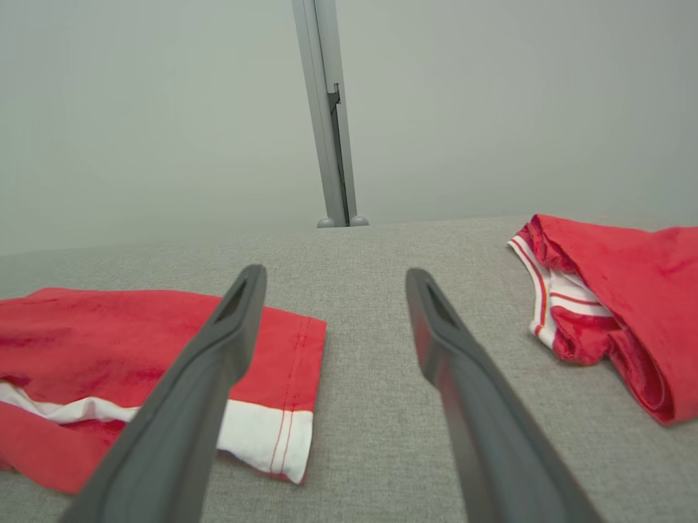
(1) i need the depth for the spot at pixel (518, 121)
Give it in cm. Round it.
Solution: 62 cm
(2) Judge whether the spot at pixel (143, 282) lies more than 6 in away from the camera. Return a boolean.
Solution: true
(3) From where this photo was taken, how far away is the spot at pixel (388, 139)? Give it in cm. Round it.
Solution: 66 cm
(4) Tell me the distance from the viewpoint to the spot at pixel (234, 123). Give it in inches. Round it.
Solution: 26 in
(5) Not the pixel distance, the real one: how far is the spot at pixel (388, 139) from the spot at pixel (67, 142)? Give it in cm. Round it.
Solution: 68 cm
